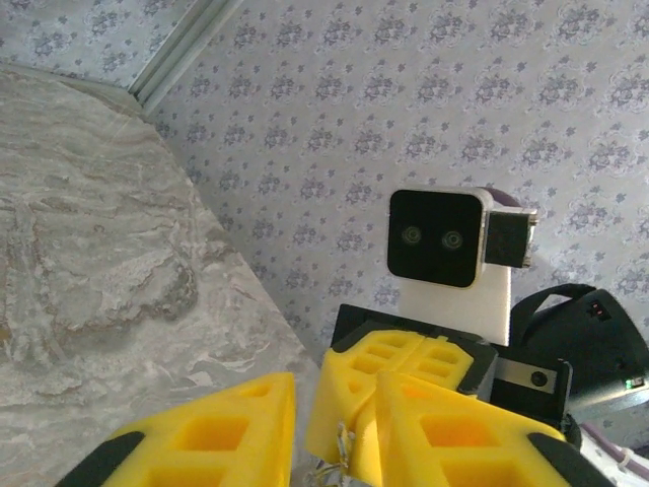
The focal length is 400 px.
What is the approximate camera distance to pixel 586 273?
588mm

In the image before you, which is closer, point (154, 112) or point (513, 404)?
point (513, 404)

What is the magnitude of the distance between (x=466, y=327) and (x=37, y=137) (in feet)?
1.930

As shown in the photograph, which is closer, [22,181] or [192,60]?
[22,181]

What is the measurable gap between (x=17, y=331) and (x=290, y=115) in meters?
0.509

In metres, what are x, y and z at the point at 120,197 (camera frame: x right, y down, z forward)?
(-0.302, -0.068, 0.571)

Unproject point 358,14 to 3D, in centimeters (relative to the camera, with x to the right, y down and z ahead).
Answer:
(4.7, -36.9, 63.6)

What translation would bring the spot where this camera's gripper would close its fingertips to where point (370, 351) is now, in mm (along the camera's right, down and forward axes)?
(13, 3, 49)

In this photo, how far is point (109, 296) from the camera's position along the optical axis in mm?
469

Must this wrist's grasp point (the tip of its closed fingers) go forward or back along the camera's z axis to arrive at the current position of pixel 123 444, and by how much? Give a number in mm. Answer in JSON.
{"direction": "back", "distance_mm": 33}

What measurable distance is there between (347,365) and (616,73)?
2.029 feet

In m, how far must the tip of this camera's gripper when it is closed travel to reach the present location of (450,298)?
0.104

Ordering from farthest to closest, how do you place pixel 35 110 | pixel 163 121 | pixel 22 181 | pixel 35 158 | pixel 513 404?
pixel 163 121 → pixel 35 110 → pixel 35 158 → pixel 22 181 → pixel 513 404

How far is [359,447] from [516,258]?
10.2 cm

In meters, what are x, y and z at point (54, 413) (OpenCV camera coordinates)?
(-0.252, 0.155, 0.360)

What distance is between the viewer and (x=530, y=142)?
58.3 centimetres

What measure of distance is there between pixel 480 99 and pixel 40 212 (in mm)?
609

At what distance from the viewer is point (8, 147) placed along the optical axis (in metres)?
0.478

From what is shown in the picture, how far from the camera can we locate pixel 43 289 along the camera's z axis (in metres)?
0.414

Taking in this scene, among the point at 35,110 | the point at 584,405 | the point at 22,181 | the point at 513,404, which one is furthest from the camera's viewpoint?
the point at 35,110

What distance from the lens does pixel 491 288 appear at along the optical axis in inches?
6.71

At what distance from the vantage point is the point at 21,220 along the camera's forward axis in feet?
1.438

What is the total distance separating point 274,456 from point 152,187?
64.6cm

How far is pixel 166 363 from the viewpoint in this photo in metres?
0.477

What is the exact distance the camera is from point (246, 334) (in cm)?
61.4

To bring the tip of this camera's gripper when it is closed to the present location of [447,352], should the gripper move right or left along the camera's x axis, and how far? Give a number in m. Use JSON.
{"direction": "right", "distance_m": 0.041}

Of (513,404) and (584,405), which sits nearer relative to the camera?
(513,404)
